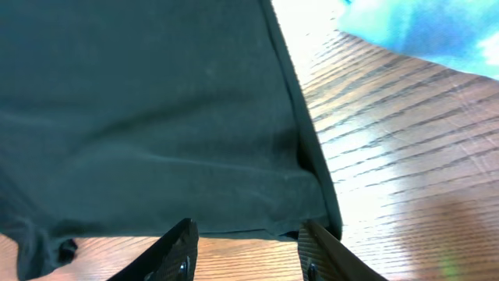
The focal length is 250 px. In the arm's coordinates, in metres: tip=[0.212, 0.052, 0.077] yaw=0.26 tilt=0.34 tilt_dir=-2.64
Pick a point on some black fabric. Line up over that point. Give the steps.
Black fabric: pixel (157, 129)
Going straight down, the gripper lands at: (290, 131)
Error right in the picture ≈ -0.107 m
Error up in the picture ≈ -0.016 m
Picture right, in the arm's axes = (cos(yaw), sin(yaw)) = (cos(0.26), sin(0.26)) = (0.966, 0.257)
Picture up, in the arm's axes = (-sin(yaw), cos(yaw)) = (-0.257, 0.966)
Move = error right × picture right + error up × picture up = -0.107 × (0.966, 0.257) + (-0.016) × (-0.257, 0.966) = (-0.099, -0.043) m
Goal = tip + move = (0.212, 0.052) + (-0.099, -0.043) = (0.113, 0.009) m
Distance to move = √((-0.099)² + (-0.043)²) = 0.108 m
Lined up already (within 0.02 m)? 0.108 ≥ 0.02, so no
